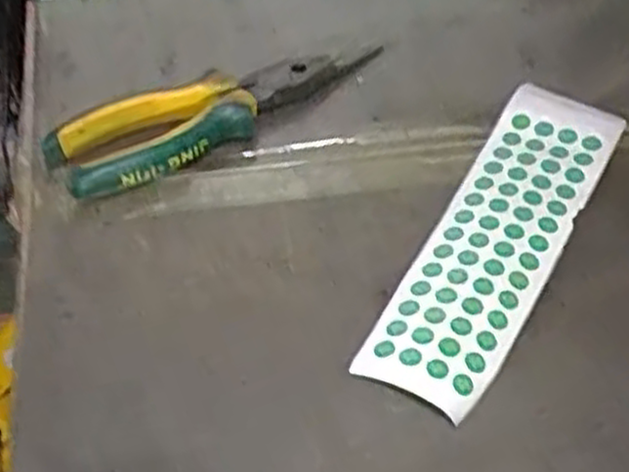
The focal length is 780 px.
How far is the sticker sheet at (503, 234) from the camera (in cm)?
38.9
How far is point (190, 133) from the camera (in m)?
0.415
